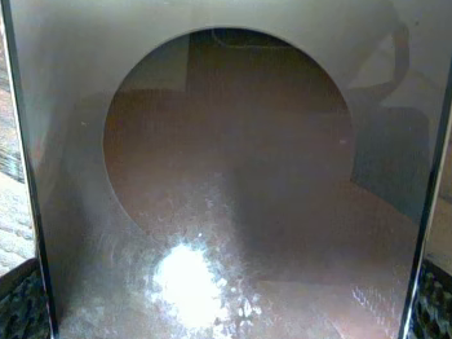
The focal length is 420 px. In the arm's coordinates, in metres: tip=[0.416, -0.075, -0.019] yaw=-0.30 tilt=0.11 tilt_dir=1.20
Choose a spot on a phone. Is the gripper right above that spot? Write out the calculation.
Phone: pixel (235, 34)
Where the gripper would land: (225, 285)
Gap right in the image ≈ 0.002 m
Gap up in the image ≈ 0.056 m
Image right, in the arm's axes = (cos(yaw), sin(yaw)) = (cos(-0.30), sin(-0.30)) = (0.955, -0.296)
Image up, in the arm's axes = (-sin(yaw), cos(yaw)) = (0.296, 0.955)
Move = gap right × image right + gap up × image up = 0.002 × (0.955, -0.296) + 0.056 × (0.296, 0.955) = (0.018, 0.053) m
Target = tip + move = (0.416, -0.075) + (0.018, 0.053) = (0.434, -0.022) m
Distance to move = √(0.018² + 0.053²) = 0.056 m
Lined up (within 0.02 m)? 0.056 ≥ 0.02, so no
